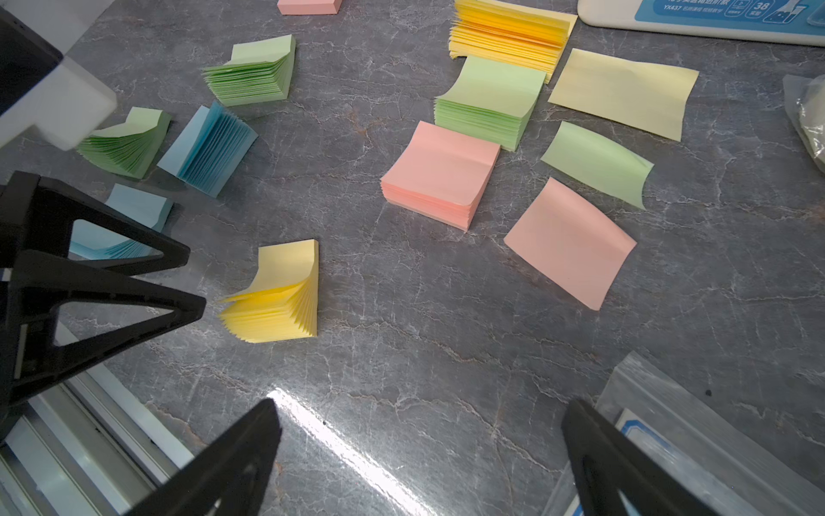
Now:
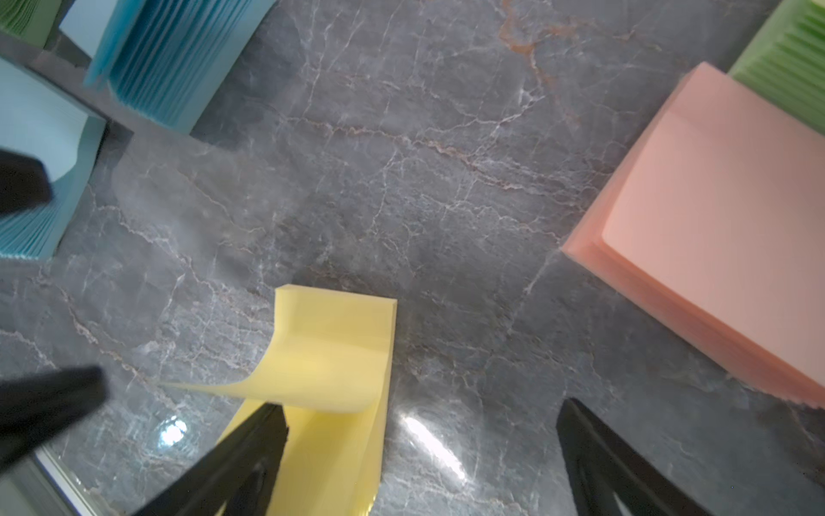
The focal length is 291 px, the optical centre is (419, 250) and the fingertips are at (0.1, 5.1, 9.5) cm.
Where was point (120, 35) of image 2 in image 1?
[191, 158]
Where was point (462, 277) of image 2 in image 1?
[347, 224]
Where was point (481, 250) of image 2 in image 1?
[355, 210]
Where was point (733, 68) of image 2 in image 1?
[434, 121]
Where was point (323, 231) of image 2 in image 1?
[282, 222]
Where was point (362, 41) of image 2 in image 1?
[296, 143]
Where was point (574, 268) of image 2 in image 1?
[394, 207]
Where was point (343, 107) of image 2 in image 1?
[289, 169]
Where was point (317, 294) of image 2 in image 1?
[278, 246]
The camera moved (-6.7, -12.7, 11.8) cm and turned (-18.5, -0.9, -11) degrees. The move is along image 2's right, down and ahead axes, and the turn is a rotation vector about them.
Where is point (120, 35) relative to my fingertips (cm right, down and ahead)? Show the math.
Match in image 1: (191, 158)
Lens distortion: small
With the camera's turn undone = (191, 158) rotated by (18.5, 0.9, 11) degrees = (188, -13)
Parallax in x = 188 - 120 = 68 px
Pixels from centre = 188 - 419 = -231 px
Depth = (focal length · move right - pixels from centre · move ahead) / parallax = (291 · (-6.7) - (-231) · 11.8) / 68 = (-1949.7 - (-2725.8)) / 68 = 776.1 / 68 = 11.4 cm
Right of the camera ≈ -11.8 cm
Down from the camera ≈ -7.8 cm
Offset = (right, down, depth) - fingertips = (-11.8, -7.8, 11.4) - (0.1, 5.1, 9.5) = (-11.9, -12.9, 1.9) cm
Between the fingers? no
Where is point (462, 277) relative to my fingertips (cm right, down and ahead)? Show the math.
Match in image 1: (347, 224)
Lens distortion: small
With the camera's turn undone = (347, 224) rotated by (18.5, 0.9, 11) degrees = (362, 109)
Parallax in y = 109 - 277 = -168 px
Pixels from centre = 109 - 250 = -141 px
Depth = (focal length · move down - pixels from centre · move ahead) / parallax = (291 · (-12.7) - (-141) · 11.8) / (-168) = (-3695.7 - (-1663.8)) / (-168) = -2031.9 / (-168) = 12.1 cm
Right of the camera = (x - centre x) · depth / focal length = (462 - 419) · 12.1 / 291 = 1.8 cm
Down from the camera = (y - centre y) · depth / focal length = (277 - 250) · 12.1 / 291 = 1.1 cm
Offset = (right, down, depth) - fingertips = (1.8, 1.1, 12.1) - (0.1, 5.1, 9.5) = (1.7, -4.0, 2.6) cm
Between the fingers? no
